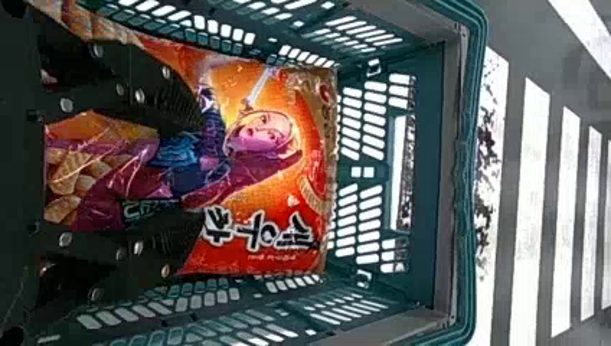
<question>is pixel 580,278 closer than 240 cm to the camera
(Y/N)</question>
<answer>N</answer>
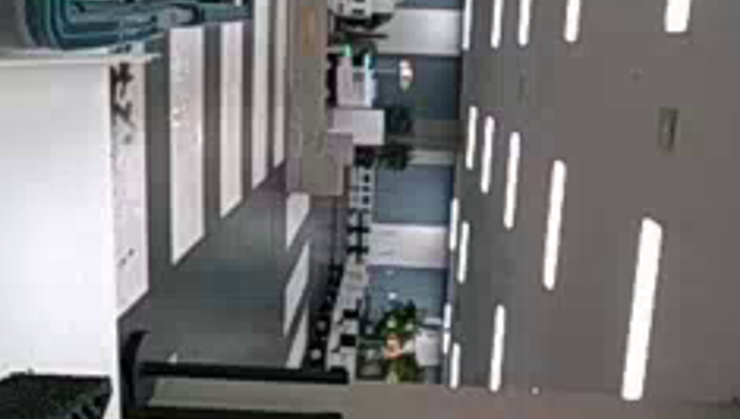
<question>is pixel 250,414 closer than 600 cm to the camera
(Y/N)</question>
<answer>Y</answer>
